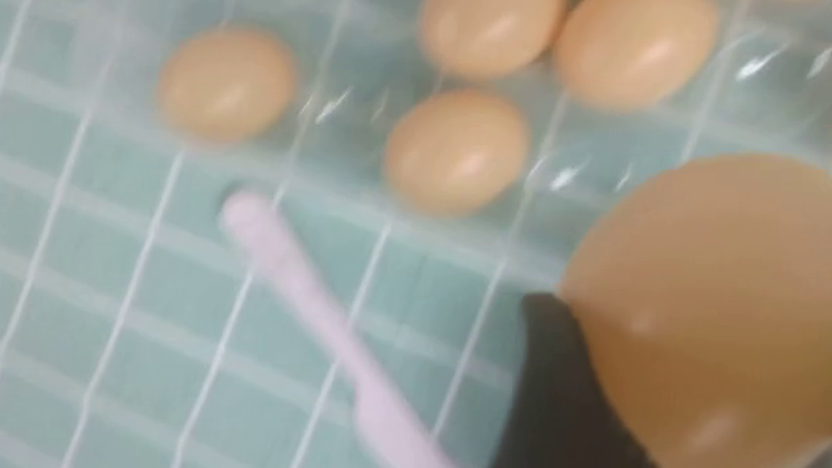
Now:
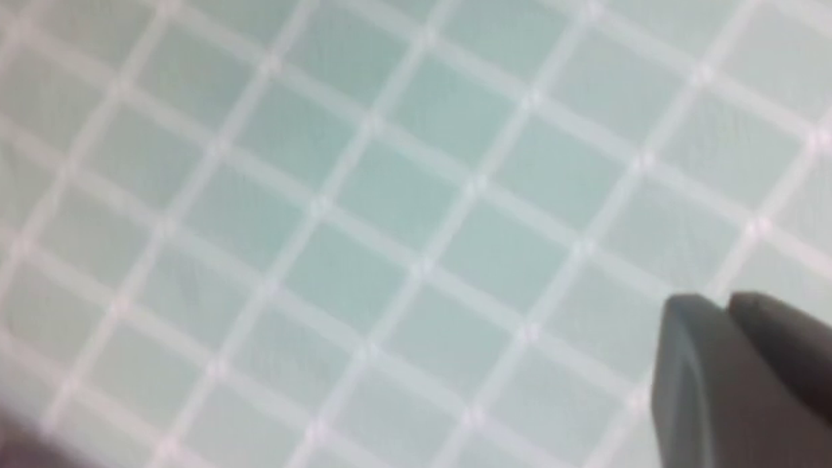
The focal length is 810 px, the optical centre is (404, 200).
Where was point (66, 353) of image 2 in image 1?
out of view
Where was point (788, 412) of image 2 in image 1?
on the gripper
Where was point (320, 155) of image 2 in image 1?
out of view
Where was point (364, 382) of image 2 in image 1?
out of view
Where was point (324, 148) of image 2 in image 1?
out of view
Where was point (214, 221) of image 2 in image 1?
out of view
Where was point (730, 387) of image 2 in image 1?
on the gripper
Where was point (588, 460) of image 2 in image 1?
out of view
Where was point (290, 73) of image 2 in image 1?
out of view
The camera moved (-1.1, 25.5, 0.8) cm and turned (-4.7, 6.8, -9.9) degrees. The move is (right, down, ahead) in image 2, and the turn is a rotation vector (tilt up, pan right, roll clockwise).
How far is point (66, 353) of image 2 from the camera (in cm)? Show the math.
In image 1: out of view, so can't triangulate
Estimated depth ≈ 33.2 cm
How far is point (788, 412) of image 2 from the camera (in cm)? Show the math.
In image 1: it moves with the camera, so can't triangulate
Estimated depth ≈ 8.0 cm
